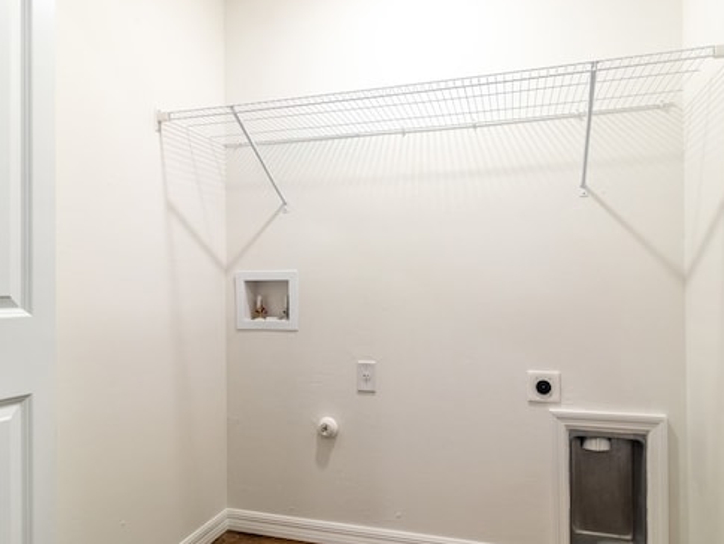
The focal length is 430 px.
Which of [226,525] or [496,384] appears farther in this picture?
[226,525]

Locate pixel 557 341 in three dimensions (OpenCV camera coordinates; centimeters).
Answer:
(73, 26, 154)

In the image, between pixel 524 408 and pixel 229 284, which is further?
pixel 229 284

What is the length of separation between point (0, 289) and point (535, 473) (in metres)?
1.67

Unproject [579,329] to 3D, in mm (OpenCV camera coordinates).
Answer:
(802, 213, 1517)

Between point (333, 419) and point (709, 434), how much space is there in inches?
52.2

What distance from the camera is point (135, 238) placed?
4.99ft

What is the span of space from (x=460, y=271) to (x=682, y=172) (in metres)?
0.83

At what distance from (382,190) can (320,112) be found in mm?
431

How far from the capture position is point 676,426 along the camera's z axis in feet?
4.67

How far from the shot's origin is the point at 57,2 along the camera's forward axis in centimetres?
129

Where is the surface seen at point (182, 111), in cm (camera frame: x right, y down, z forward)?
(-66, -59, 164)

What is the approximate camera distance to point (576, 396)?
1.52 metres

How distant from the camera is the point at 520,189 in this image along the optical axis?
1.59 m

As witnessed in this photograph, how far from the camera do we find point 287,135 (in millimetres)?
1891

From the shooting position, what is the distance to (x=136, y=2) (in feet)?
5.13

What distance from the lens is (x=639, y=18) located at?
1501 mm

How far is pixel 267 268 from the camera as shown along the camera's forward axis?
190 centimetres

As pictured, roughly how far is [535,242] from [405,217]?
0.51 metres

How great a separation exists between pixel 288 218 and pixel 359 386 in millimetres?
776

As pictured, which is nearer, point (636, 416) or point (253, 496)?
point (636, 416)
